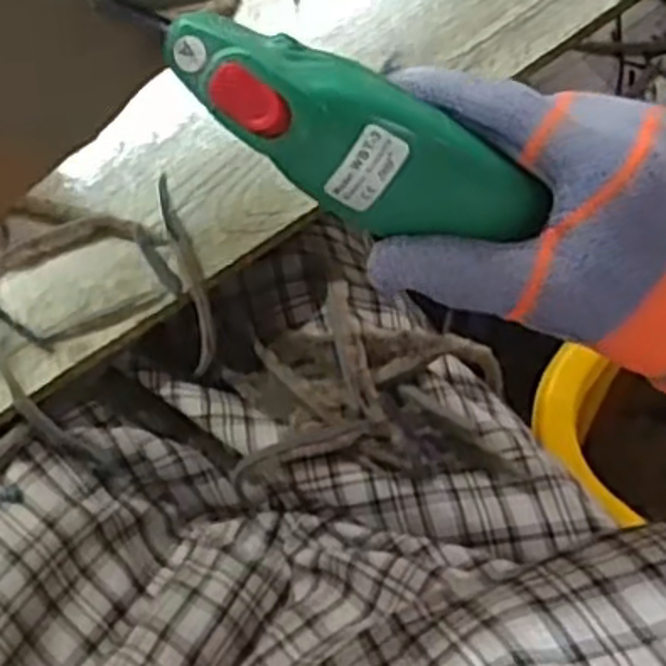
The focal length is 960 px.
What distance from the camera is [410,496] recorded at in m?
0.509

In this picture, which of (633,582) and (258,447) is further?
(258,447)

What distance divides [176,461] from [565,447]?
0.815ft

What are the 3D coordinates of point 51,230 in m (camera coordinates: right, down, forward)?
(-0.157, -0.058, 0.530)

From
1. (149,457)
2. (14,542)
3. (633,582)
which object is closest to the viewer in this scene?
(633,582)

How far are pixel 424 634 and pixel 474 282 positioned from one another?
12.9cm

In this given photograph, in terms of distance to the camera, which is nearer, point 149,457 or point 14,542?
point 14,542

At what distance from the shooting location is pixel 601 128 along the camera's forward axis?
0.960 ft

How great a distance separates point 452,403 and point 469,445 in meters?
0.028

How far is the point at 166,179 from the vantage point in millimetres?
548

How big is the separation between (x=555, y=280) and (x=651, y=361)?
0.050m

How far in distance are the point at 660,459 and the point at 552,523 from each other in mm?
117

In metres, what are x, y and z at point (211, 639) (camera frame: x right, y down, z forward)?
(-0.061, 0.150, 0.503)

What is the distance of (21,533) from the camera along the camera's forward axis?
496 mm

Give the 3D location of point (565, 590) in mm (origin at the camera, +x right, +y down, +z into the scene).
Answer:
(76, 83, 330)

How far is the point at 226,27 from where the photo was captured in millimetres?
269

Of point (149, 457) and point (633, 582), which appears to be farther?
point (149, 457)

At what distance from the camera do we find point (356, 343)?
536 mm

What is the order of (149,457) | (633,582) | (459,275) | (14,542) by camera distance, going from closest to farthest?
(459,275) < (633,582) < (14,542) < (149,457)

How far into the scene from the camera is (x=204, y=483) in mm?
561

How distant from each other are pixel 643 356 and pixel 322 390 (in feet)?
0.795

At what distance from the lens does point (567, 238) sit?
293 mm

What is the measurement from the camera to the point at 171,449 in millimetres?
552
